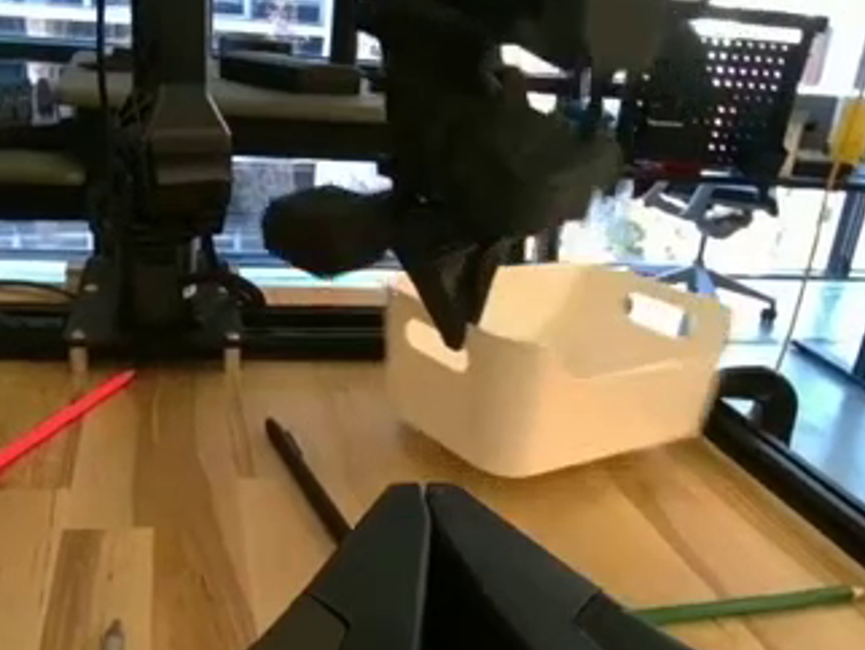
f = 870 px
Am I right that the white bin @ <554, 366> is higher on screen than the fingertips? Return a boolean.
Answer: True.
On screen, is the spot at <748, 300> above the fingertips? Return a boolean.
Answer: True.
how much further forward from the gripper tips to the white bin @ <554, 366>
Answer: Estimated 13.6 inches.
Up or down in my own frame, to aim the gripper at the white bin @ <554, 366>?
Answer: It's down in the gripper's frame.
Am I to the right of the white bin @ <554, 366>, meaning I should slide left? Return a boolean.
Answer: false
